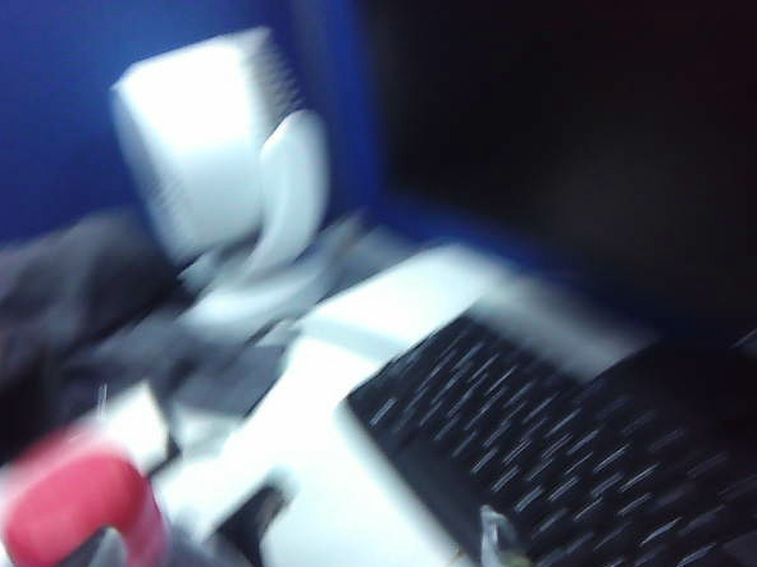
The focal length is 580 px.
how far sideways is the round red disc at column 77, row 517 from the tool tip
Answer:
Left by 2.0 inches
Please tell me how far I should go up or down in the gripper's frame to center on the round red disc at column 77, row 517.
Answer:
Down by 0.9 inches
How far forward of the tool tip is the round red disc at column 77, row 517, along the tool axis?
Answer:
Approx. 0.8 inches
